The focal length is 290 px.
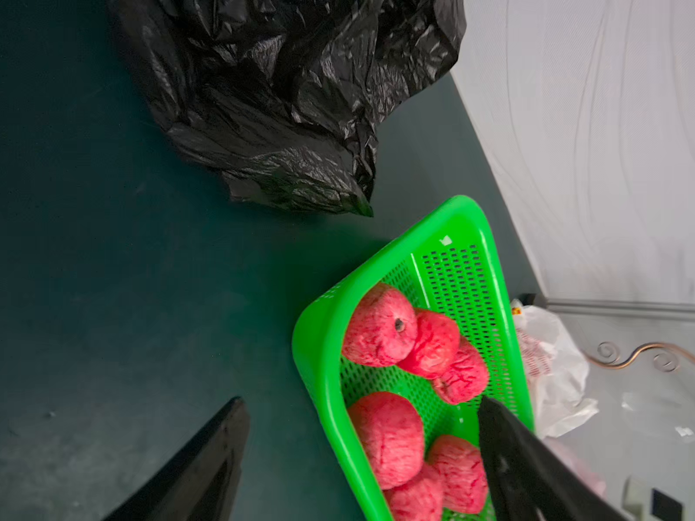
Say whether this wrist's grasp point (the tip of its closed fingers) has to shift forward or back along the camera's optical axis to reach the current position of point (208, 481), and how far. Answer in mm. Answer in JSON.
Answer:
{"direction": "back", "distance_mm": 19}

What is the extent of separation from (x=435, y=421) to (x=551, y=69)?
1.630ft

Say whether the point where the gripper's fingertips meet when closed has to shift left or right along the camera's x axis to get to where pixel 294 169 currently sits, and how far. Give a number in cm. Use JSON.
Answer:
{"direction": "left", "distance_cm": 4.3}

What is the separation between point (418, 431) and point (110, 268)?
0.261m

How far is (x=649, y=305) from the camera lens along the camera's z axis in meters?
0.666

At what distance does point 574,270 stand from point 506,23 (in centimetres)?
57.4

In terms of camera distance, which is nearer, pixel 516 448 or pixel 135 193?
pixel 516 448

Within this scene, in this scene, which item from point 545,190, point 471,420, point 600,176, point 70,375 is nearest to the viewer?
point 70,375

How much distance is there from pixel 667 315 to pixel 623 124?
51.5 cm

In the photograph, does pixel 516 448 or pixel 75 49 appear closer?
pixel 516 448

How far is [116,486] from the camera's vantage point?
180 millimetres

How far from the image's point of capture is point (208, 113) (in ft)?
0.647

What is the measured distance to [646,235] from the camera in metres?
0.547

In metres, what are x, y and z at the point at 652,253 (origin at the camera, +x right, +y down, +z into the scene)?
(0.638, -0.014, 0.568)

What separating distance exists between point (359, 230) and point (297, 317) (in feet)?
0.359

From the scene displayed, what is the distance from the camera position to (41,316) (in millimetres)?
163

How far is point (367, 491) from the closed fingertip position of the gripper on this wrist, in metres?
0.131

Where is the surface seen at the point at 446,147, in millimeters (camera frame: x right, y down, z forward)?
(155, -166, 443)

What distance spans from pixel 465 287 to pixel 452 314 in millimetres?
42

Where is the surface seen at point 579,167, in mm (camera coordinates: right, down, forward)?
(423, -159, 501)

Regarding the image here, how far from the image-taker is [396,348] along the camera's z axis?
0.818 feet

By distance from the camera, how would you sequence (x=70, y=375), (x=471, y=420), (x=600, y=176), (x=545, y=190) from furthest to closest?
(x=545, y=190)
(x=600, y=176)
(x=471, y=420)
(x=70, y=375)

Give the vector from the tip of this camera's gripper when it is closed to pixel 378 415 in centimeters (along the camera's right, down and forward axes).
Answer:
(2.2, 7.8, 16.0)

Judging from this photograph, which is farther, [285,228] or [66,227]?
[285,228]

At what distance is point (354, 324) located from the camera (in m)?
0.250

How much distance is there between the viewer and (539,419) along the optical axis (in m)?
0.455

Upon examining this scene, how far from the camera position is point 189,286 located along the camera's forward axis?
207 mm
